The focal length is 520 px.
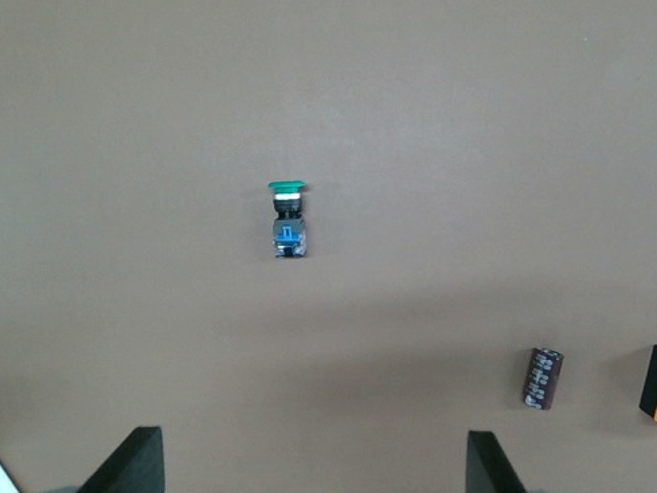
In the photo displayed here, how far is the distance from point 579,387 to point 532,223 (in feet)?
0.628

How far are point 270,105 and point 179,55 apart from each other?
0.372ft

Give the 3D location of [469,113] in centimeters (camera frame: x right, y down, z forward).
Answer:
(15.2, -14.3, 55.4)

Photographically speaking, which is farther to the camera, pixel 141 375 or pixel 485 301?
pixel 141 375

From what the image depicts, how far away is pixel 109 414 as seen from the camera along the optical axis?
0.607 m

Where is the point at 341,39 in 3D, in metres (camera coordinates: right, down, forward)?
(0.015, -0.222, 0.560)

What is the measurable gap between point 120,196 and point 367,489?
43.4 cm

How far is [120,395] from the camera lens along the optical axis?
0.605 metres

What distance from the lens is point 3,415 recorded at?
0.618 meters

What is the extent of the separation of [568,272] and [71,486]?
0.622m

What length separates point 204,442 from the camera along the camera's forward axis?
600 mm

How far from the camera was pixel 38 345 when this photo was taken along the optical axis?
1.997ft

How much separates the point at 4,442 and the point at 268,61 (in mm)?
536

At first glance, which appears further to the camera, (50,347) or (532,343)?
(50,347)

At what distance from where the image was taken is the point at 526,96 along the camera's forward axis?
1.797 feet

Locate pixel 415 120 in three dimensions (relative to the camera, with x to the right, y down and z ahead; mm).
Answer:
(95, -136, 559)

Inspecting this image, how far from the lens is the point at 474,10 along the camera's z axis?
54.7 cm

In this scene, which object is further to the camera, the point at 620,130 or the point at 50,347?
the point at 50,347

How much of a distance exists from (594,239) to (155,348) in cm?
50.4

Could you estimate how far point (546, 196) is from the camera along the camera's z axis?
55.2cm

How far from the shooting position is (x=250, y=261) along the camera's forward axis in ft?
1.914
